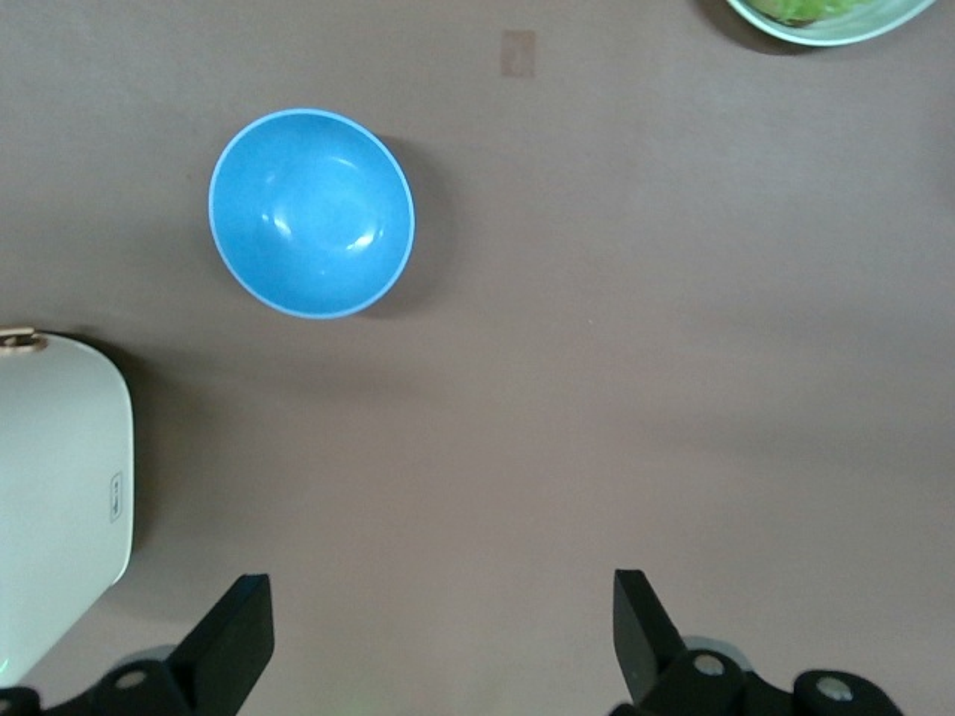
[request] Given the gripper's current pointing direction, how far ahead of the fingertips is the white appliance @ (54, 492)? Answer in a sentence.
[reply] Projected onto the approach axis, the distance from the fingertips to the white appliance @ (54, 492) comes to 21.3 cm.
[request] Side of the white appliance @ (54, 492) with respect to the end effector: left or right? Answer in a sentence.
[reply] Relative to the gripper, the white appliance @ (54, 492) is on the left.
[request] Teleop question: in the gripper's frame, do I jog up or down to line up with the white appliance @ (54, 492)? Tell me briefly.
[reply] Move down.
